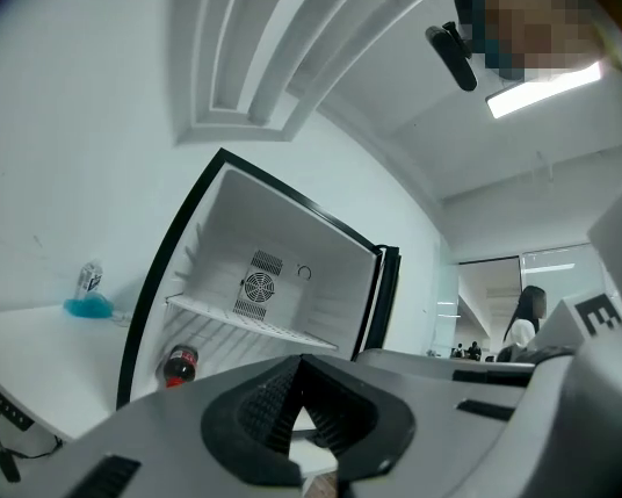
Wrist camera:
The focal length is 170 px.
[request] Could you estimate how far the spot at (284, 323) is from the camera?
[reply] around 47.7 centimeters
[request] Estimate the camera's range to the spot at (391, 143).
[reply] around 199.5 centimeters
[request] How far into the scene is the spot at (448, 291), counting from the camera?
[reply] around 195.0 centimeters
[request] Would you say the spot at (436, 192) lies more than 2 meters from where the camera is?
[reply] yes
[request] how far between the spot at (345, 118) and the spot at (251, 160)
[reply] around 118.2 centimeters
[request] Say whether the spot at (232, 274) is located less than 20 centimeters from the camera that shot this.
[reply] no
